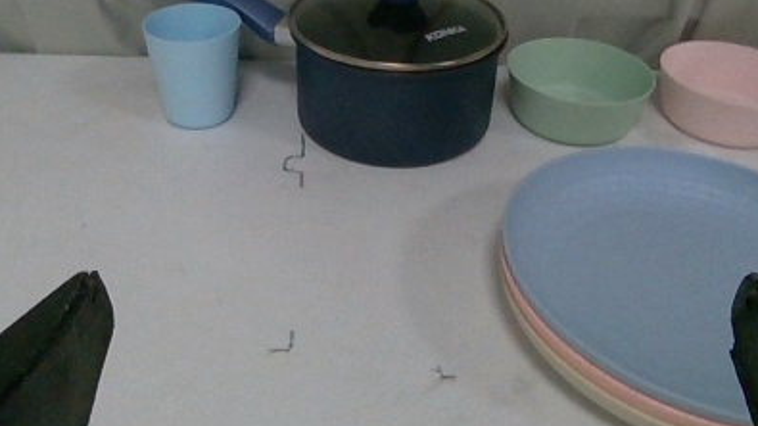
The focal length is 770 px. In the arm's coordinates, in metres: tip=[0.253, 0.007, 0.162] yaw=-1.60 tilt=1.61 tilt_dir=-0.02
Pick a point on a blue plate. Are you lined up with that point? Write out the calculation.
Blue plate: at (632, 242)
Where the gripper would land if lowered vertically: below the image
Error right in the image ≈ 0.191 m
Error up in the image ≈ 0.321 m
Image right, in the arm's axes = (cos(yaw), sin(yaw)) = (cos(-1.60), sin(-1.60)) = (-0.029, -1.000)
Image up, in the arm's axes = (-sin(yaw), cos(yaw)) = (1.000, -0.029)
Move = error right * image right + error up * image up = 0.191 * (-0.029, -1.000) + 0.321 * (1.000, -0.029) = (0.315, -0.200) m
Target = tip + move = (0.253, 0.007) + (0.315, -0.200) = (0.568, -0.193) m
Length of the move = sqrt(0.315^2 + (-0.200)^2) = 0.373 m
Lined up (within 0.02 m)? 0.373 >= 0.02, so no
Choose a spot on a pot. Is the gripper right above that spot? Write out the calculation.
Pot: at (380, 60)
Where the gripper would land if lowered vertically: below the image
Error right in the image ≈ 0.028 m
Error up in the image ≈ 0.414 m
Image right, in the arm's axes = (cos(yaw), sin(yaw)) = (cos(-1.60), sin(-1.60)) = (-0.029, -1.000)
Image up, in the arm's axes = (-sin(yaw), cos(yaw)) = (1.000, -0.029)
Move = error right * image right + error up * image up = 0.028 * (-0.029, -1.000) + 0.414 * (1.000, -0.029) = (0.413, -0.040) m
Target = tip + move = (0.253, 0.007) + (0.413, -0.040) = (0.666, -0.033) m
Length of the move = sqrt(0.413^2 + (-0.040)^2) = 0.415 m
Lined up (within 0.02 m)? 0.415 >= 0.02, so no
